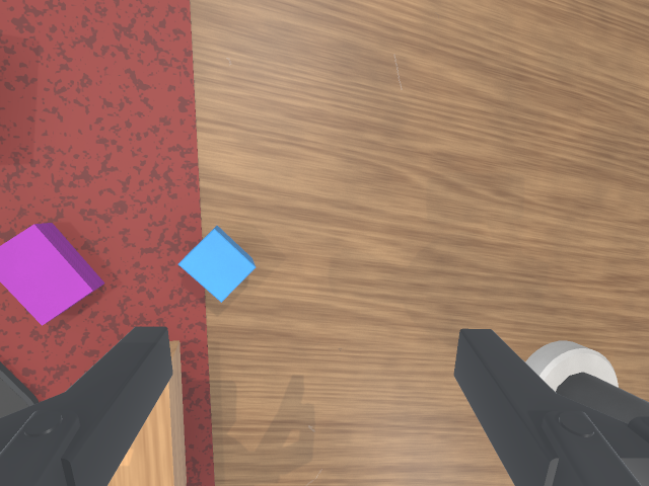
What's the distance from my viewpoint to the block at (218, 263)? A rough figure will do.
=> 21 cm
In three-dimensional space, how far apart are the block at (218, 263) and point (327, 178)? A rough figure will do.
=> 10 cm
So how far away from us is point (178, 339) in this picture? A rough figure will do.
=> 25 cm
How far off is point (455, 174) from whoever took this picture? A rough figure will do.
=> 29 cm
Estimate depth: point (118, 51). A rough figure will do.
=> 23 cm
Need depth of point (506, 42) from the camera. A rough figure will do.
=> 29 cm
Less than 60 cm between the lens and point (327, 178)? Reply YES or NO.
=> YES
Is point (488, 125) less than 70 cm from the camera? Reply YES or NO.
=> YES
